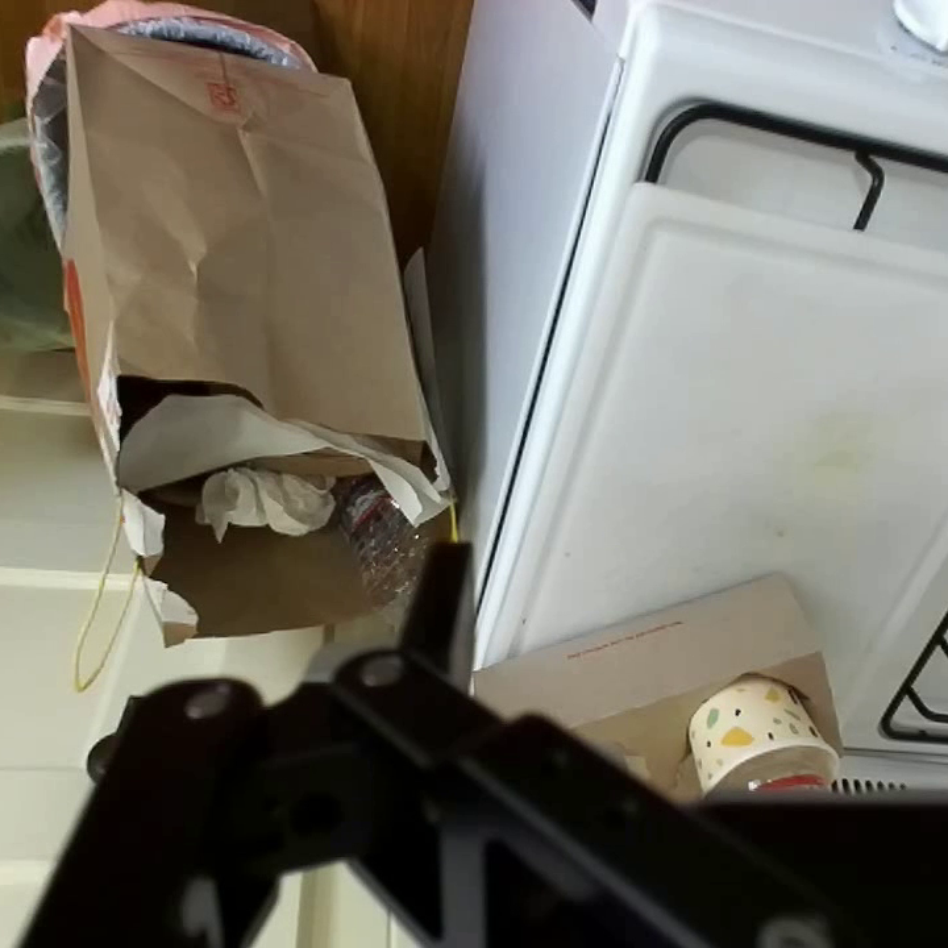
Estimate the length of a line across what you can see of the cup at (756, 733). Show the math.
Physical size ≈ 7.7 cm
Edges: (688, 738), (818, 730)
Size in the image = √((818 - 688)² + (738 - 730)²) = 130 px
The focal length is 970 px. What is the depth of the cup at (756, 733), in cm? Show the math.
Depth = focal length × physical size / size in the image = 970 × 7.7 / 130 = 57.5 cm
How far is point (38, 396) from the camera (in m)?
1.300
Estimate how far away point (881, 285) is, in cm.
51.8
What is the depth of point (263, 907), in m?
0.109
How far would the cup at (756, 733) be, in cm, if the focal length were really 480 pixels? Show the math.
Depth = focal length × physical size / size in the image = 480 × 7.7 / 130 = 28.4 cm
